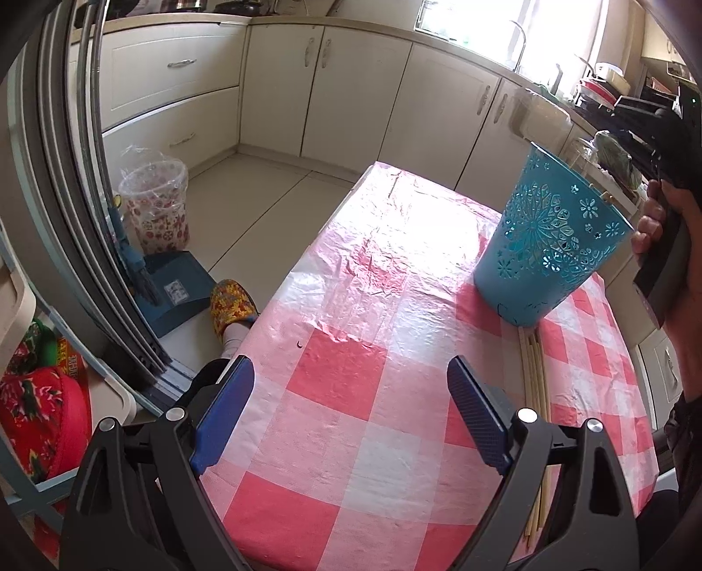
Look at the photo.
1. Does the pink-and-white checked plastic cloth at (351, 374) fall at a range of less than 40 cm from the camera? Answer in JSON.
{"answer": true}
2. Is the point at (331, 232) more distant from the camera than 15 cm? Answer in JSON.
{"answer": true}
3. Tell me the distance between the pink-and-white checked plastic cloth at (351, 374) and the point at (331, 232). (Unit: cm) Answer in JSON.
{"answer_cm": 14.2}
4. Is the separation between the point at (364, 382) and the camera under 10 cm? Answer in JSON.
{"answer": false}
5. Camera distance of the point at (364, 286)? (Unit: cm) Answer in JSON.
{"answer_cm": 22.9}
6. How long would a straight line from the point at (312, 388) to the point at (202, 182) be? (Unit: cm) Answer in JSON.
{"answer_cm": 121.1}
